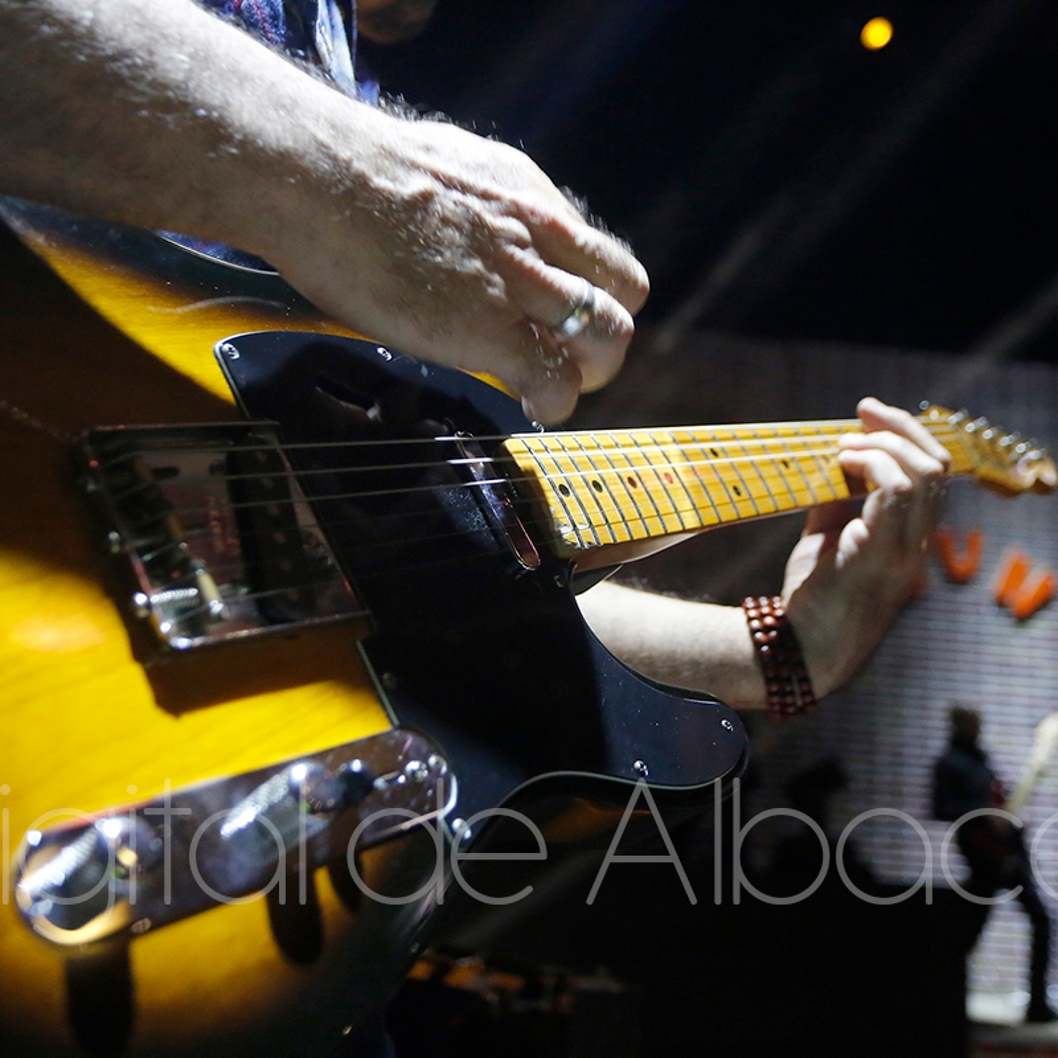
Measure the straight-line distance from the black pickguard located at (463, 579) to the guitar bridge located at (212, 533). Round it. 4in
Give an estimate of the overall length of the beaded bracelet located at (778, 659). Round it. 3in
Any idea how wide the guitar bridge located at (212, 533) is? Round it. 4in
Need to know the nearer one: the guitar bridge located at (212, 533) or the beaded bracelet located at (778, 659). the guitar bridge
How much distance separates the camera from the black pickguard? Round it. 18in
